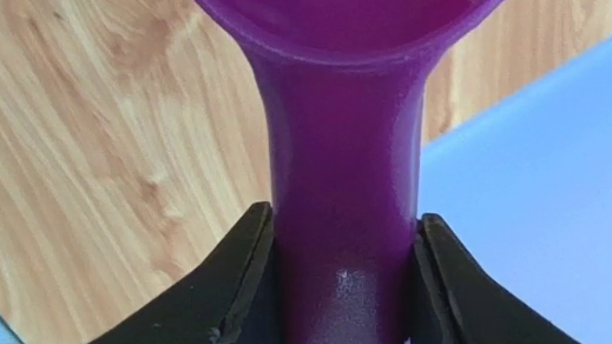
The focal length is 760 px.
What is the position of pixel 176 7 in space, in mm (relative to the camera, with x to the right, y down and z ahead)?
(-52, -67, 306)

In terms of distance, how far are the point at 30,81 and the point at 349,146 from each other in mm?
217

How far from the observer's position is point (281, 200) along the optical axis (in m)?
0.118

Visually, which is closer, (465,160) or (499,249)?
(499,249)

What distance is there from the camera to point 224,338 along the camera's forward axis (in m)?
0.081

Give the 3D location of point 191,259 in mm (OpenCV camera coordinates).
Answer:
(-60, 46, 411)

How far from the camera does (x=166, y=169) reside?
35.9 centimetres

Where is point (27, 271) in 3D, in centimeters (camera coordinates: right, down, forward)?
(-12.5, 4.4, 35.4)

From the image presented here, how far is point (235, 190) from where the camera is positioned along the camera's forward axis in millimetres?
393

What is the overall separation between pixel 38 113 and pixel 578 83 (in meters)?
0.389

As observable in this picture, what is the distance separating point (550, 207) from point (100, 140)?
11.66 inches

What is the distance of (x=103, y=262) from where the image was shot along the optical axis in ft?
1.237

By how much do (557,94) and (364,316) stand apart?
453 millimetres

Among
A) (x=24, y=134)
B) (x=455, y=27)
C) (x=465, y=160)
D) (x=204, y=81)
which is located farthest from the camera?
(x=465, y=160)

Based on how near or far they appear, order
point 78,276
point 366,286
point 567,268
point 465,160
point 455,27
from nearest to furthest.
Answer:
point 455,27, point 366,286, point 78,276, point 567,268, point 465,160

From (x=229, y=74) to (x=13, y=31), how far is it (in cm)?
9.7

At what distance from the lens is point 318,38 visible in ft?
0.328

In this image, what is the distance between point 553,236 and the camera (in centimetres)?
47.8

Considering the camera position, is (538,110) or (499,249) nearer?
(499,249)

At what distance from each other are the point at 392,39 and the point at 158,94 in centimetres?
24.3

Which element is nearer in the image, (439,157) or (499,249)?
(499,249)

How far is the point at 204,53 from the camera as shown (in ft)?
1.077

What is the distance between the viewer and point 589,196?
49.1 cm
